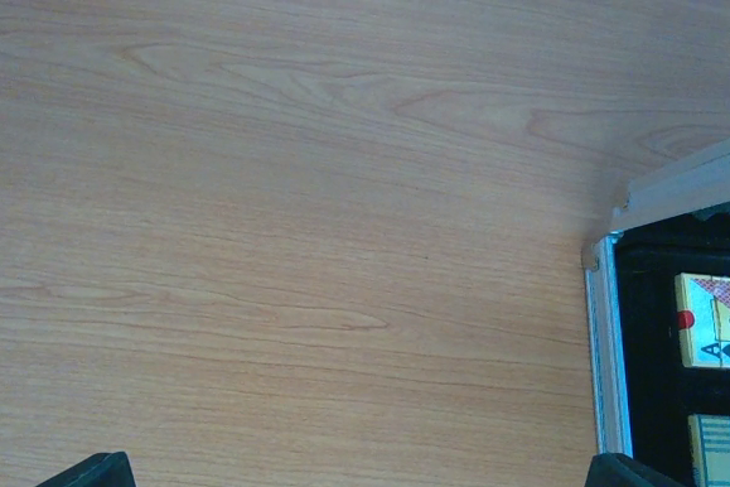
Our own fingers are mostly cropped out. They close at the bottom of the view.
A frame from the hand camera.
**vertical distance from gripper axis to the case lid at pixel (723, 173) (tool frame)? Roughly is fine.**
29 millimetres up

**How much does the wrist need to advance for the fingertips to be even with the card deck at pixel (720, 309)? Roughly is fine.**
232 millimetres

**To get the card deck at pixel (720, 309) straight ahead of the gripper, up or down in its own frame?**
down

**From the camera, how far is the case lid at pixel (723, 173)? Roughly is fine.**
244 millimetres

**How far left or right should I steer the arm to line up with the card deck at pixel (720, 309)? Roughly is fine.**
248 millimetres right

